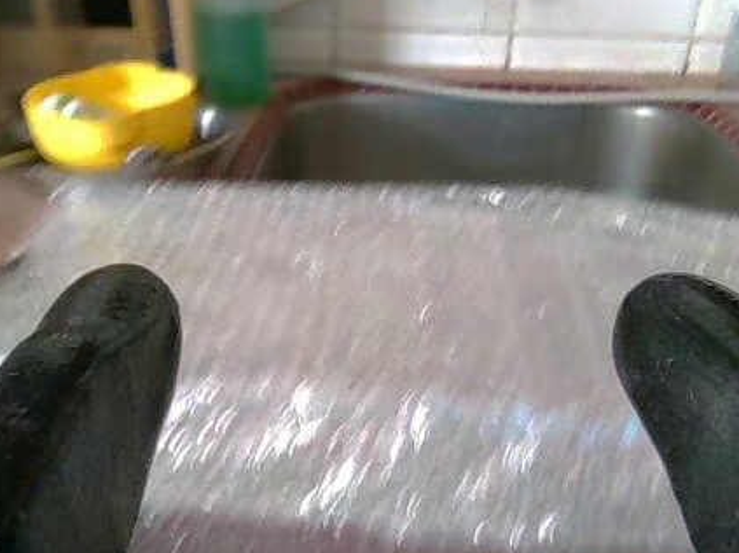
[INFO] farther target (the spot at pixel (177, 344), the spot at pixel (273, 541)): The spot at pixel (273, 541).
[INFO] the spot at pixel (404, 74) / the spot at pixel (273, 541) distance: 56.2cm.
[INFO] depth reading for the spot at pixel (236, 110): 61.3cm.
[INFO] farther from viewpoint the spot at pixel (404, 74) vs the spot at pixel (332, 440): The spot at pixel (404, 74).
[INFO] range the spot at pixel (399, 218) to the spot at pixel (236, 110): 29.0cm.
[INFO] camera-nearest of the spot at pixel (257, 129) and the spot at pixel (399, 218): The spot at pixel (399, 218).
